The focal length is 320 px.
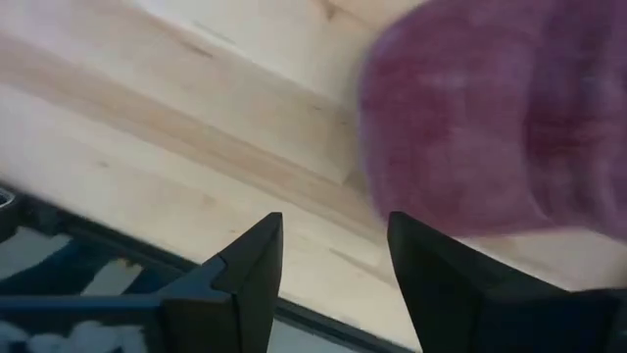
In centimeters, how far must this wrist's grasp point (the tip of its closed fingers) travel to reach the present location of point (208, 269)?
5.4

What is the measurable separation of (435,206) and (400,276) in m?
0.110

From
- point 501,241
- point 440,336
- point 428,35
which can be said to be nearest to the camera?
point 440,336

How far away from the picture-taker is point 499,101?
0.570ft

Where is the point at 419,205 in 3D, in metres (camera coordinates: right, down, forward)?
(0.066, 0.017, 0.196)

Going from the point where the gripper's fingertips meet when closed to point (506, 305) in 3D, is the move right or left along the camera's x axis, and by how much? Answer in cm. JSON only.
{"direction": "right", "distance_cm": 2.3}

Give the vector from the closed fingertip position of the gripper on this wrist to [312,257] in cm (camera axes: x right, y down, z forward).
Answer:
(-1.1, 3.7, 11.2)

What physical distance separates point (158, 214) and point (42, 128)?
0.286 ft

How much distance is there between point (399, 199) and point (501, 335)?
0.143 m

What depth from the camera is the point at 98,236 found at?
220 mm

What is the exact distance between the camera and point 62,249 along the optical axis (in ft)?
0.740

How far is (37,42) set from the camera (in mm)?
181

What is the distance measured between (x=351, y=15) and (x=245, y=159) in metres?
0.102

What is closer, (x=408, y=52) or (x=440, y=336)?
(x=440, y=336)

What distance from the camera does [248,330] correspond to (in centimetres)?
6.4

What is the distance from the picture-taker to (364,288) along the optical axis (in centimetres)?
22.8

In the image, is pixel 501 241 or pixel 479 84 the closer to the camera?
pixel 479 84

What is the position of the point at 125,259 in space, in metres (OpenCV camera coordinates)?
(-0.133, 0.058, 0.225)

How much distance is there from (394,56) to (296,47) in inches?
2.10

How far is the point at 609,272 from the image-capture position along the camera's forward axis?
0.703 feet

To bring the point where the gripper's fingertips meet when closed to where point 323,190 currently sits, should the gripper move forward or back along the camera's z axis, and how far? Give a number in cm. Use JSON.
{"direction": "forward", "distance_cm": 9.3}

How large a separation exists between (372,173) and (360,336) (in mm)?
134

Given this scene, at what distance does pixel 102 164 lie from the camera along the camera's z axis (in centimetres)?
20.4

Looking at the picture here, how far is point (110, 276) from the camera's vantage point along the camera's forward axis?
230mm

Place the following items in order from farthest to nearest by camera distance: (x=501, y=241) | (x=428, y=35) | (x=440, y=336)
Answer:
1. (x=501, y=241)
2. (x=428, y=35)
3. (x=440, y=336)

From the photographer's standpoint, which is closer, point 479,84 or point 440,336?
point 440,336

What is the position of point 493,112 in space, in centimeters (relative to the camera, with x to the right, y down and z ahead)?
(10.0, -3.6, 17.6)
